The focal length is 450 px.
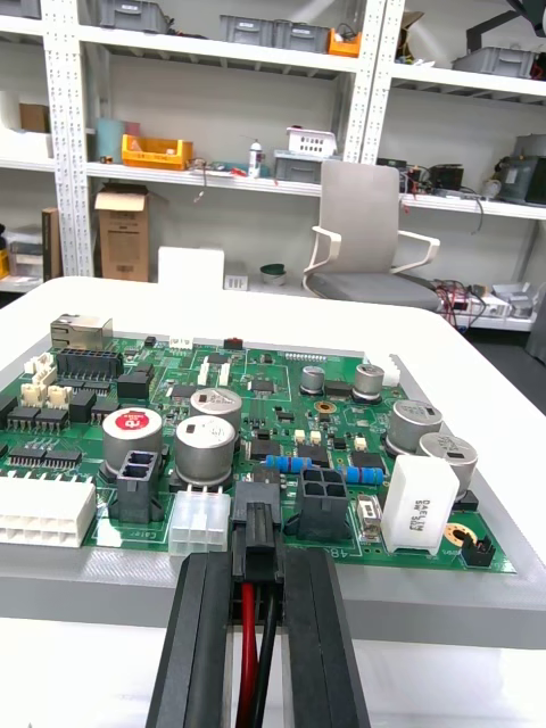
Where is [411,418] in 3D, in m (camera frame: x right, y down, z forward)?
(0.051, 0.020, 0.159)

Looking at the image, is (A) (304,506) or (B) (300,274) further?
(B) (300,274)

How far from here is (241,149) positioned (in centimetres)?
266.7

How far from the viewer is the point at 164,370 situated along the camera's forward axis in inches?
8.38

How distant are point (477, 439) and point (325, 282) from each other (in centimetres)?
156.6

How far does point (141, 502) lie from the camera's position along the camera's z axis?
0.122 metres

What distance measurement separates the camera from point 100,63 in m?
2.393

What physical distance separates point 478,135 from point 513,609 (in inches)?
126.34

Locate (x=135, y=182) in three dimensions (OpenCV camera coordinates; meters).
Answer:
(-0.756, -1.022, 2.521)

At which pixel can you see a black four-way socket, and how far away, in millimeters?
(321, 498), 121 millimeters

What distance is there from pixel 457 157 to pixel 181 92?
170.9cm

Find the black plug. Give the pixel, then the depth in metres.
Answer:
(256,532), 0.108 metres

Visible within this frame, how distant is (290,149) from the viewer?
2260mm

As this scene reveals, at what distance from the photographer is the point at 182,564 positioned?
103 millimetres

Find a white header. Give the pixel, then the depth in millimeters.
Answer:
(199, 526), 115 millimeters

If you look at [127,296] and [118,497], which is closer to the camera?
[118,497]

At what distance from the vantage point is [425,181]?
2.648m

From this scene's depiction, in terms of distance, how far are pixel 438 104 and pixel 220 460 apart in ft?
10.164

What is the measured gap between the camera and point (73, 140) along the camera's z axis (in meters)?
2.148

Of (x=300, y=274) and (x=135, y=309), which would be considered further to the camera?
(x=300, y=274)
